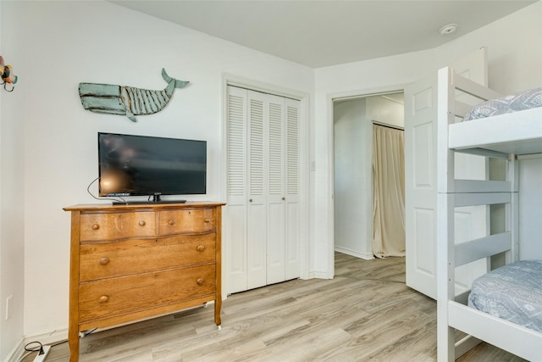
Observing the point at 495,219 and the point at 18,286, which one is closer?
the point at 18,286

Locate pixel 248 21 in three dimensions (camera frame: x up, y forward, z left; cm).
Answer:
(138, 214, 19)

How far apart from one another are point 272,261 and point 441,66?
2.67m

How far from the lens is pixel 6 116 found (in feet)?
4.83

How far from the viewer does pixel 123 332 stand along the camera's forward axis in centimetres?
182

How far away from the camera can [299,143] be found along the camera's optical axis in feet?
9.59

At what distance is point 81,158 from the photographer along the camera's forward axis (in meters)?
1.79

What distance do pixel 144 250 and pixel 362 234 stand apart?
3.17 meters

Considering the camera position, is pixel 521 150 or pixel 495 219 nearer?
pixel 521 150

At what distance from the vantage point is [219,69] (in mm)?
2387

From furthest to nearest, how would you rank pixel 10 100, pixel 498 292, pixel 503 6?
pixel 503 6
pixel 10 100
pixel 498 292

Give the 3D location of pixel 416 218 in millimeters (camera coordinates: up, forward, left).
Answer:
(-377, 2500, -1471)

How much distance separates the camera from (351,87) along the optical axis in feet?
9.42

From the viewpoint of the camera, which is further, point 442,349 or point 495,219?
point 495,219

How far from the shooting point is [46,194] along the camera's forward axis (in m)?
1.69

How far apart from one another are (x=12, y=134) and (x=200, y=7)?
5.16ft

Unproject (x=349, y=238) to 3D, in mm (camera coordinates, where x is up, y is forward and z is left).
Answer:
(-948, 4062, -1289)

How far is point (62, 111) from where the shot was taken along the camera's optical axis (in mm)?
1745

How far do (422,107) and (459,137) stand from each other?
4.50 ft

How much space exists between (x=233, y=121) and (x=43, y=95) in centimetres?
143

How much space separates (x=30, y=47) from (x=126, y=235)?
56.2 inches

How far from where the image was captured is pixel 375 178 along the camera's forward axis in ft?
13.0

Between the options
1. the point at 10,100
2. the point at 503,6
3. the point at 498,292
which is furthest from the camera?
the point at 503,6
